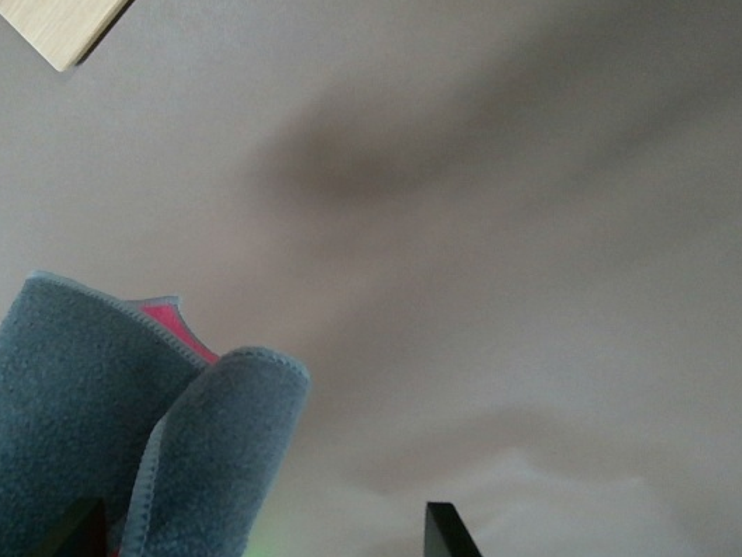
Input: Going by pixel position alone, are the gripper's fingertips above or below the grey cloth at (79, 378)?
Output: below
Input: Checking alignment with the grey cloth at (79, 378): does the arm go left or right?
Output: left
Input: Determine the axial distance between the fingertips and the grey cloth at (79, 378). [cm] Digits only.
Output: 1.3
